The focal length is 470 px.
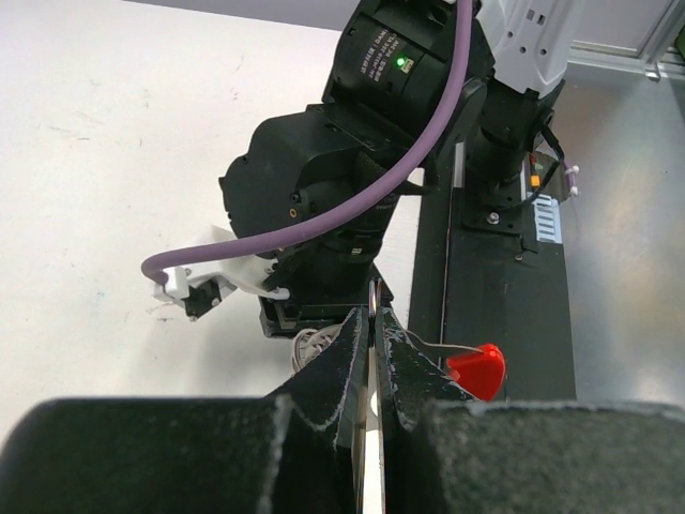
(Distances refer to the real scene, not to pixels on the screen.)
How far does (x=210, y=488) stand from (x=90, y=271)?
517 mm

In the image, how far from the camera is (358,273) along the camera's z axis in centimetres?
32.0

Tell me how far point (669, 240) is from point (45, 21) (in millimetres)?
891

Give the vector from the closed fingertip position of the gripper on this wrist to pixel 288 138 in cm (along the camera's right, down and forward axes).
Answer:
(-3.7, -7.8, 8.3)

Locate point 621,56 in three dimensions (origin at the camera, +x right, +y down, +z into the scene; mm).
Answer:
(437, -315, 690)

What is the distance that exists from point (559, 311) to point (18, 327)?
52.6 cm

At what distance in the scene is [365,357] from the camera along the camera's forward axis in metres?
0.107

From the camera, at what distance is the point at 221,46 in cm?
68.2

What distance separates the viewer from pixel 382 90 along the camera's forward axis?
0.813ft

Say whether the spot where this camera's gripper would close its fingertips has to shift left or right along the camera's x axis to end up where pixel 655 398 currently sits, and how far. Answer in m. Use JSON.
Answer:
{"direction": "right", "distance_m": 0.286}

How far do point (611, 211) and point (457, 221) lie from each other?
0.193m

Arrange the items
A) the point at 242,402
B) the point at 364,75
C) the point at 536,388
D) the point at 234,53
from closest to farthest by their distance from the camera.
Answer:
the point at 242,402
the point at 364,75
the point at 536,388
the point at 234,53

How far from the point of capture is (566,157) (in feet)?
1.894

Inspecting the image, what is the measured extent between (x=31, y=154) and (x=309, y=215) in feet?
1.600

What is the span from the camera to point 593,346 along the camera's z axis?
17.36 inches

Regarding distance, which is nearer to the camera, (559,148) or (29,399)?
(29,399)

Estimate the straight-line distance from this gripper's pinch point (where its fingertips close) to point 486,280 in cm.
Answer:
35.9

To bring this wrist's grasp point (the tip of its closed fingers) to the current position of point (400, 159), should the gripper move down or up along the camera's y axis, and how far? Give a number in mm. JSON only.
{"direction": "up", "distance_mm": 74}

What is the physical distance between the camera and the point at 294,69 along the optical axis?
2.155 feet

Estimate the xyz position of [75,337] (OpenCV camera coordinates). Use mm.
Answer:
(-247, 75, 449)

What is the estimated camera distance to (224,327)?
453 mm

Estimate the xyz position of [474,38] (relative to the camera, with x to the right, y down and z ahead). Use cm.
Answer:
(6.8, -11.2, 23.2)

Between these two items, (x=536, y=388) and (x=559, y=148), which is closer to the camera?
(x=536, y=388)

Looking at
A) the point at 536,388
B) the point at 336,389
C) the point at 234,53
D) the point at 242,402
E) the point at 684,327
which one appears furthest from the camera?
the point at 234,53

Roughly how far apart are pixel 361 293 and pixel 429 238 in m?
0.198

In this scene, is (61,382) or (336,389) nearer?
(336,389)

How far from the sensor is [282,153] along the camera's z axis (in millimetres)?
231
